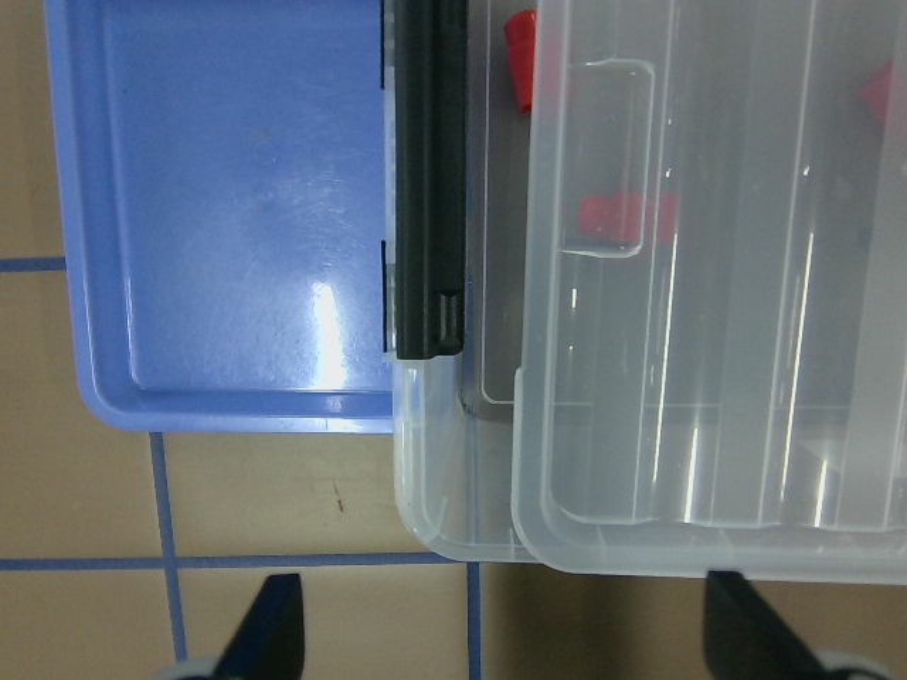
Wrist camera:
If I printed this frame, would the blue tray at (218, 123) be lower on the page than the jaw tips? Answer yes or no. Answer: no
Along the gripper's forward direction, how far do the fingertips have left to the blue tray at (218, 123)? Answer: 0.318 metres
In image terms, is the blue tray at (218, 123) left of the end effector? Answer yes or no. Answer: yes
